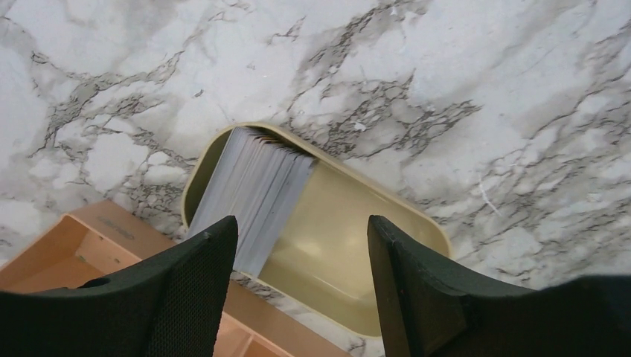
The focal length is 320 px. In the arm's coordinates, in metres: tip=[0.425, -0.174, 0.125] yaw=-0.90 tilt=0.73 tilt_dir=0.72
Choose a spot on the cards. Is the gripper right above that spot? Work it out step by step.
Cards: pixel (257, 197)
Where the gripper would land: (314, 186)
Gap right in the picture ≈ -0.033 m
Gap up in the picture ≈ 0.002 m
Picture right, in the arm's axes = (cos(yaw), sin(yaw)) = (cos(-0.90), sin(-0.90)) = (0.622, -0.783)
Picture up, in the arm's axes = (-sin(yaw), cos(yaw)) = (0.783, 0.622)
Move = gap right × picture right + gap up × picture up = -0.033 × (0.622, -0.783) + 0.002 × (0.783, 0.622) = (-0.019, 0.027) m
New position = tip + move = (0.425, -0.174) + (-0.019, 0.027) = (0.406, -0.147) m
Distance to move = √((-0.019)² + 0.027²) = 0.033 m
Lined up (within 0.02 m)? 0.033 ≥ 0.02, so no
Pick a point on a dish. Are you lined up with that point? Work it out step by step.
Dish: pixel (350, 253)
Where the gripper would land: (314, 186)
Gap right in the picture ≈ 0.028 m
Gap up in the picture ≈ -0.056 m
Picture right, in the arm's axes = (cos(yaw), sin(yaw)) = (cos(-0.90), sin(-0.90)) = (0.622, -0.783)
Picture up, in the arm's axes = (-sin(yaw), cos(yaw)) = (0.783, 0.622)
Move = gap right × picture right + gap up × picture up = 0.028 × (0.622, -0.783) + (-0.056) × (0.783, 0.622) = (-0.026, -0.057) m
New position = tip + move = (0.425, -0.174) + (-0.026, -0.057) = (0.399, -0.231) m
Distance to move = √((-0.026)² + (-0.057)²) = 0.063 m
Lined up (within 0.02 m)? 0.063 ≥ 0.02, so no
